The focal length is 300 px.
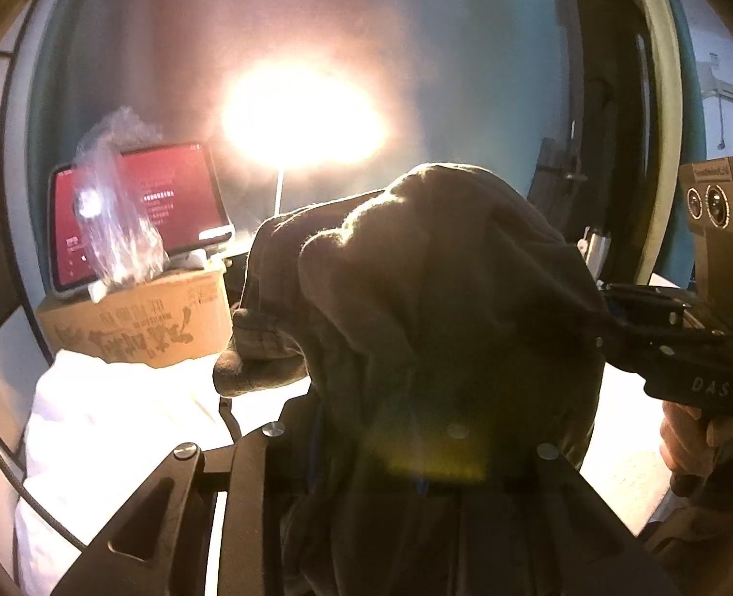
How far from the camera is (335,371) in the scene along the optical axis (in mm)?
95

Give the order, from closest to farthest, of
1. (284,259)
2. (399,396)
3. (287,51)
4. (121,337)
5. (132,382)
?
(399,396)
(284,259)
(132,382)
(121,337)
(287,51)

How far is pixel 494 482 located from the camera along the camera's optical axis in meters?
0.062

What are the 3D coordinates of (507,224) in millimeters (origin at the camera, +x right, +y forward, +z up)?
(49, 93, 25)

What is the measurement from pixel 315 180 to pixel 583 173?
777 mm

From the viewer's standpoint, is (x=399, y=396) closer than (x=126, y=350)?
Yes

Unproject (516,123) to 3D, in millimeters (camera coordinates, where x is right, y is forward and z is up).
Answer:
(280, 431, 325)

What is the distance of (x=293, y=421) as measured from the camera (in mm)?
88

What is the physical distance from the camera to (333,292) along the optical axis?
3.48 inches

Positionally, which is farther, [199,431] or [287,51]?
[287,51]

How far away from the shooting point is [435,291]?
9.3 centimetres

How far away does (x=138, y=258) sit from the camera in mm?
250

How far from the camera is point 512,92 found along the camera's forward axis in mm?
391

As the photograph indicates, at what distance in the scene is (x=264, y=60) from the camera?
299 millimetres

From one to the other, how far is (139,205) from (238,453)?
33.4 cm

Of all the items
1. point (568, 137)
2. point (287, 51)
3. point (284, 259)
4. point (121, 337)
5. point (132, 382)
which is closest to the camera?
point (284, 259)

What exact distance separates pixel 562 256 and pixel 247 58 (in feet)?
1.464

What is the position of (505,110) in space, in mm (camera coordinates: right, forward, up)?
(250, 414, 338)

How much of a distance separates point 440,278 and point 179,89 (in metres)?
0.455

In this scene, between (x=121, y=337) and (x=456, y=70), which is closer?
(x=121, y=337)

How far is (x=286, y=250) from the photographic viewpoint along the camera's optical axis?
0.354 ft

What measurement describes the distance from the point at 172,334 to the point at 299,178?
29.2 cm

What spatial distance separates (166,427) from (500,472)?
0.993ft
